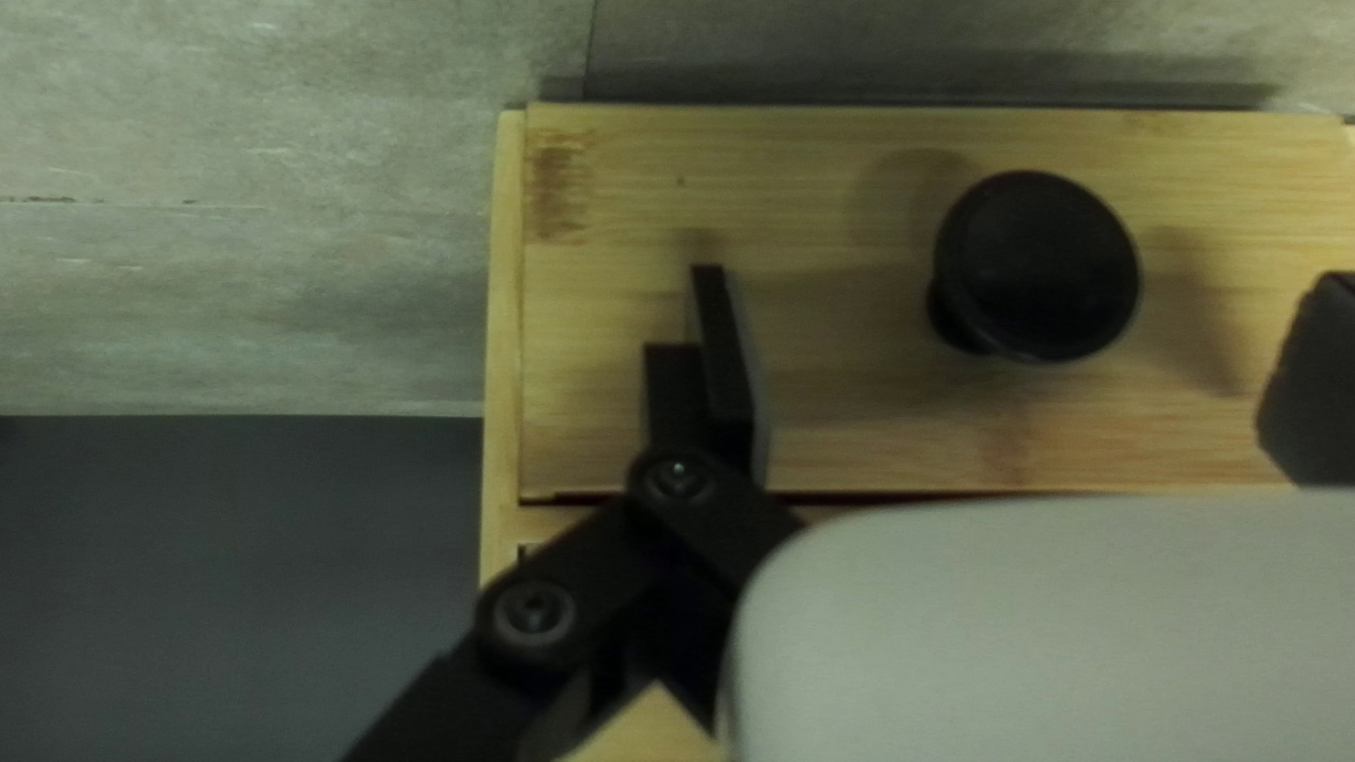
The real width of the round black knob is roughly 1.3 inches.
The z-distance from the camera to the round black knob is 6.3 inches.
